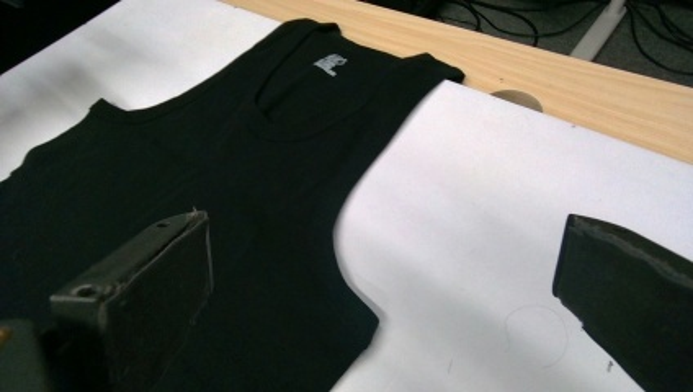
Q1. which is deeper the surface at (317, 320) or the surface at (528, 80)
(A) the surface at (317, 320) (B) the surface at (528, 80)
A1. B

Q2. which is deeper the surface at (84, 123) or the surface at (415, 162)
(A) the surface at (84, 123) (B) the surface at (415, 162)
A2. A

Q3. which is deeper the surface at (366, 131) or the surface at (584, 51)
(A) the surface at (366, 131) (B) the surface at (584, 51)
A3. B

Q4. What distance is the surface at (644, 57) from the camera at?
(A) 191.4 cm (B) 526.7 cm (C) 317.5 cm (D) 115.3 cm
A4. D

Q5. Judging from the image, how far is the surface at (415, 162) from the surface at (644, 57)?
(A) 85.4 cm (B) 135.8 cm
A5. B

Q6. What is the direct line distance between the surface at (317, 320) and the surface at (528, 80)?
(A) 26.7 cm (B) 14.2 cm
A6. A

